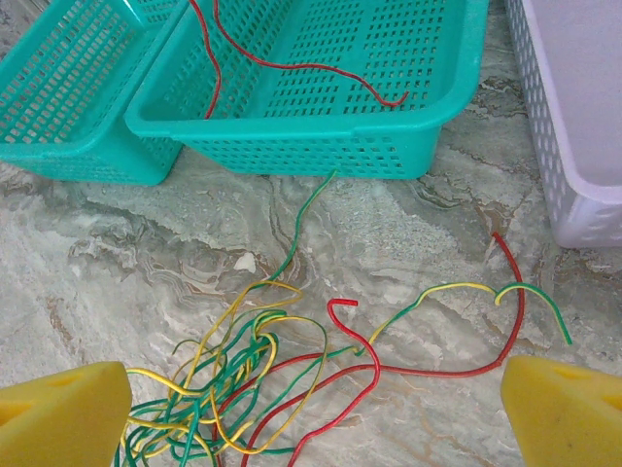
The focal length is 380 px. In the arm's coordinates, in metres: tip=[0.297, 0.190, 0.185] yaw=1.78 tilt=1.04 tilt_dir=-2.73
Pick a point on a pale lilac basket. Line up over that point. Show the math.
Pale lilac basket: pixel (583, 117)
Where the gripper would land: (409, 432)
Offset right in the picture ≈ 0.162 m
Offset up in the picture ≈ 0.203 m
Picture right, in the arm's axes = (cos(yaw), sin(yaw)) = (cos(1.78), sin(1.78)) = (-0.208, 0.978)
Picture up, in the arm's axes = (-sin(yaw), cos(yaw)) = (-0.978, -0.208)
Move = offset right * picture right + offset up * picture up = 0.162 * (-0.208, 0.978) + 0.203 * (-0.978, -0.208) = (-0.232, 0.116) m
Goal = tip + move = (0.297, 0.190) + (-0.232, 0.116) = (0.065, 0.306) m
Length of the move = sqrt((-0.232)^2 + 0.116^2) = 0.259 m
Lined up before the move (within 0.02 m)? 0.259 >= 0.02, so no
